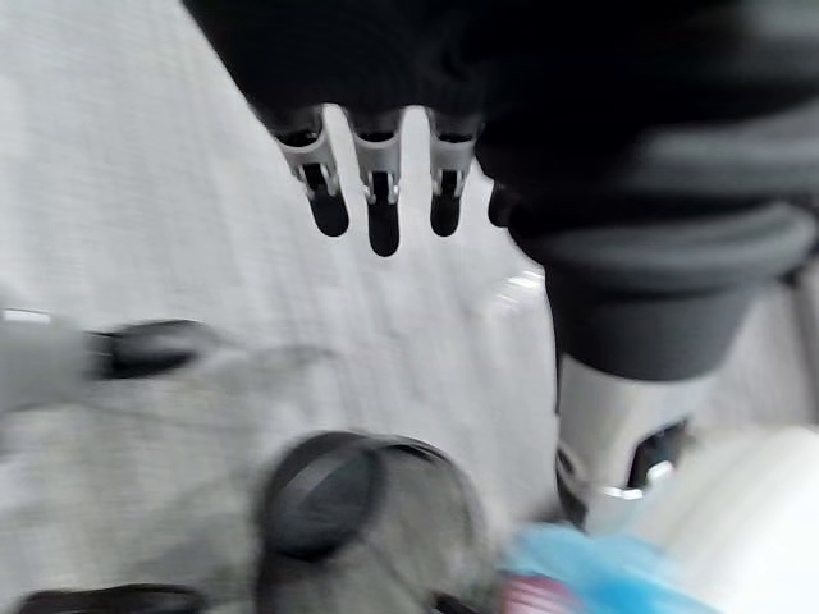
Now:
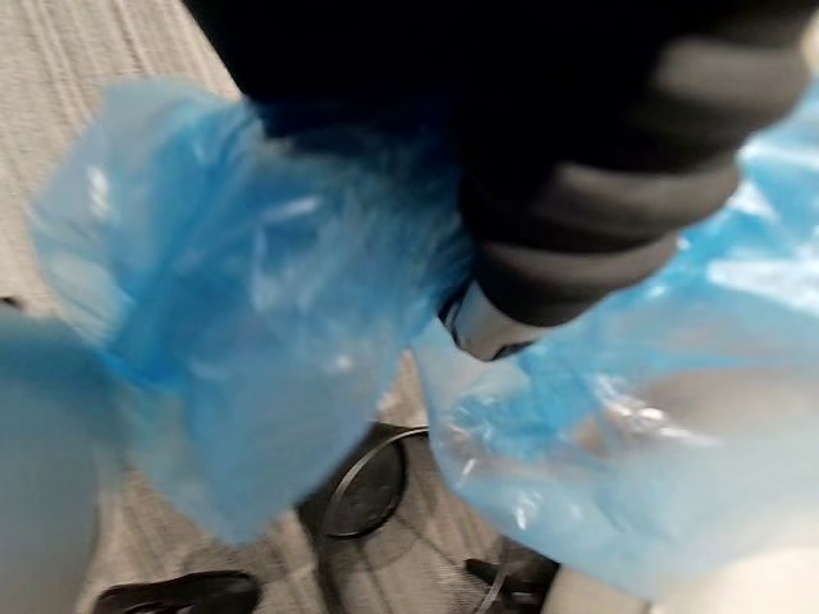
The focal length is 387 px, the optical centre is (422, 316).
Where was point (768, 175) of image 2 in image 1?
hidden
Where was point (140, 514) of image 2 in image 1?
[79, 509]
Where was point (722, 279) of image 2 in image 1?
hidden
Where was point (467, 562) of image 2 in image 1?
[438, 596]
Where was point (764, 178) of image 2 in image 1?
hidden
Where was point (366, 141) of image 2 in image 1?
moved
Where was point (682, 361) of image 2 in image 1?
hidden
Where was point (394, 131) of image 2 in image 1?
moved
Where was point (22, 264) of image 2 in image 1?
out of view
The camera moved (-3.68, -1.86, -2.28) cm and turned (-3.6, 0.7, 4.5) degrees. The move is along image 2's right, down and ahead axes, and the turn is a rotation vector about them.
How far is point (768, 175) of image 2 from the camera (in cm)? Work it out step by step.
Match in image 1: hidden, so can't triangulate
Depth by eye ≈ 11.5 cm
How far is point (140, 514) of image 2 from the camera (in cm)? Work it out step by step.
Match in image 1: (79, 509)
Lens distortion: small
Without the rotation = (79, 509) rotated by (3.6, -0.7, -4.5) degrees = (96, 507)
Shift in x = 96 - 140 = -44 px
Pixels from centre = 96 - 422 = -326 px
Depth = (focal length · move right - pixels from centre · move ahead) / shift = (387 · (-3.68) - (-326) · (-2.28)) / (-44) = (-1424.16 - 743.28) / (-44) = -2167.44 / (-44) = 49.3 cm
